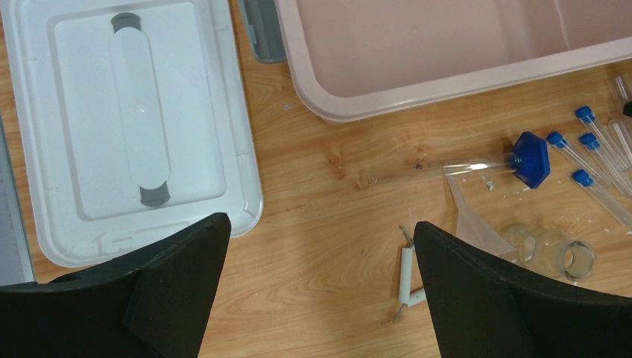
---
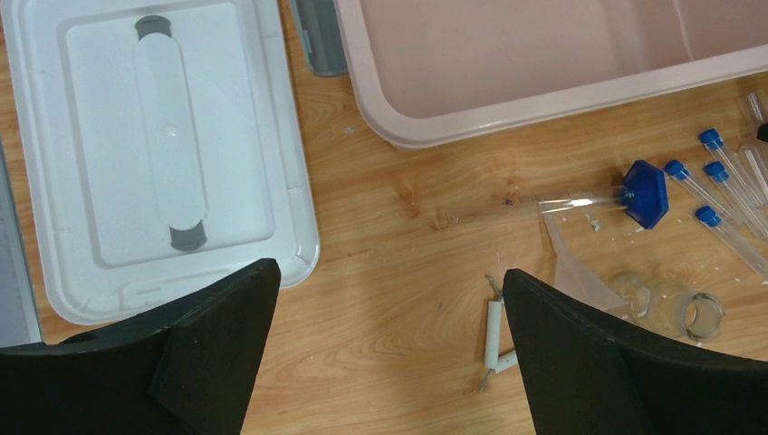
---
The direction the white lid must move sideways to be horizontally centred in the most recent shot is right.
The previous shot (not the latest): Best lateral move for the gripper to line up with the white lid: left.
